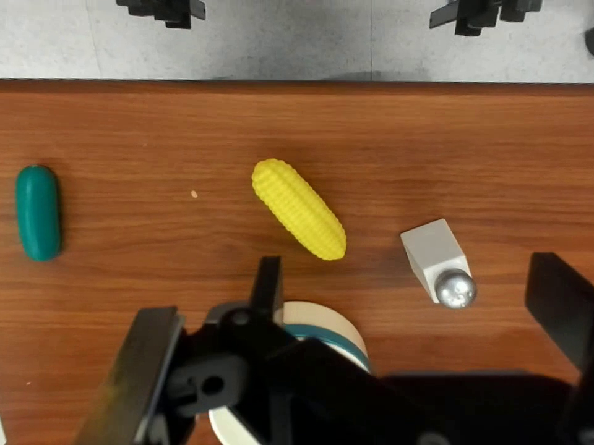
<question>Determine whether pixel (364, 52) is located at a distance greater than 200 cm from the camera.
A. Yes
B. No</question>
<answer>B</answer>
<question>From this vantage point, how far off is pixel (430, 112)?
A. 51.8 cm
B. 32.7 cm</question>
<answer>B</answer>
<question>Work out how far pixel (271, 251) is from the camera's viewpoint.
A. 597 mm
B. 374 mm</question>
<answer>B</answer>
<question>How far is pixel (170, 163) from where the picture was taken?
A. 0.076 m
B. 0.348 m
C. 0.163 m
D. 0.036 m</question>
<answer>B</answer>
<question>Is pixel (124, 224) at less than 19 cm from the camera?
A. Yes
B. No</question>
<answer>B</answer>
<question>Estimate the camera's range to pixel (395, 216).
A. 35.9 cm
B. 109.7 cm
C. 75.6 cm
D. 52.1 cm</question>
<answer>A</answer>
